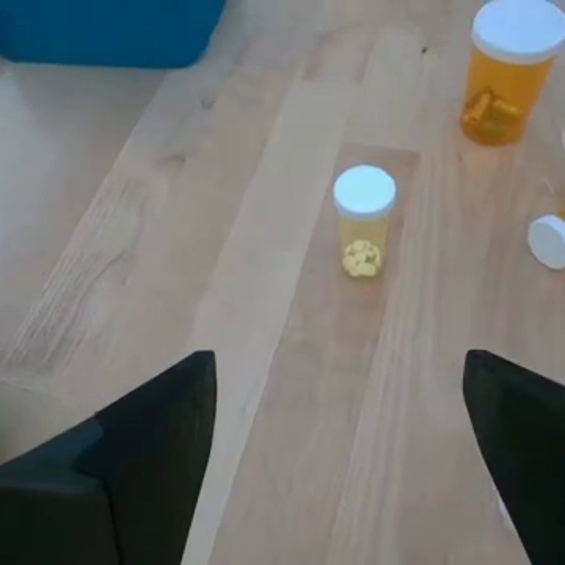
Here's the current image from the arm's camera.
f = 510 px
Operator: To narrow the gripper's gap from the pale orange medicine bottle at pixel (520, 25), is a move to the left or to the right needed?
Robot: right
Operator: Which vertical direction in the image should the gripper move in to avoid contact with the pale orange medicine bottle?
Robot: down
